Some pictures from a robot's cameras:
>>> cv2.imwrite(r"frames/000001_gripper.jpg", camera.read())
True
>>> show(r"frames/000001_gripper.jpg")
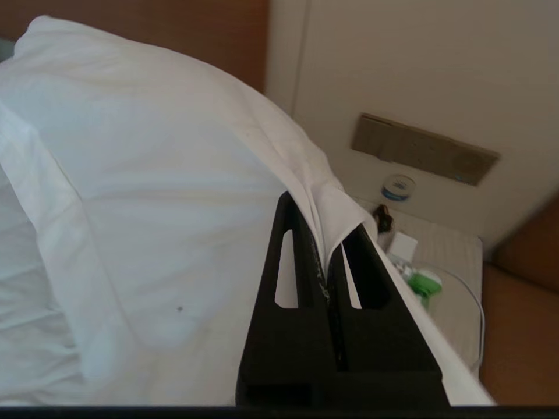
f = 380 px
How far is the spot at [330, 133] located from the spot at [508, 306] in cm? 55.5 centimetres
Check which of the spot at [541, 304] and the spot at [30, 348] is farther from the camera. The spot at [541, 304]
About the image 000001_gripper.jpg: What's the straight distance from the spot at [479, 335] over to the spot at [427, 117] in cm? 45.8 centimetres
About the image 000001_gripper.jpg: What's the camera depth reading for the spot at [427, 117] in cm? 66.1 centimetres
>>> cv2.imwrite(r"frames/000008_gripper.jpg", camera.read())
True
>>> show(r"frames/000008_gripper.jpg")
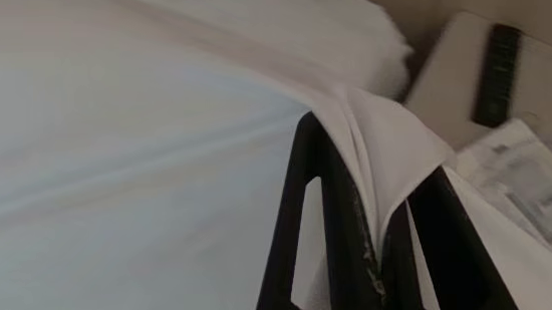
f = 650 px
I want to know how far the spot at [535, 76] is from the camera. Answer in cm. 88.2 centimetres
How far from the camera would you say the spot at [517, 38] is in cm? 90.7 centimetres
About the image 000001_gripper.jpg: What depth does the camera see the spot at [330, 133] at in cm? 76.9 centimetres
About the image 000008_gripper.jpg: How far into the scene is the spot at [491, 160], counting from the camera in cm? 79.9 centimetres
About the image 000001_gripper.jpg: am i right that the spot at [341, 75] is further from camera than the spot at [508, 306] No
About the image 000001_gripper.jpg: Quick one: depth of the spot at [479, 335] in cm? 75.1 centimetres
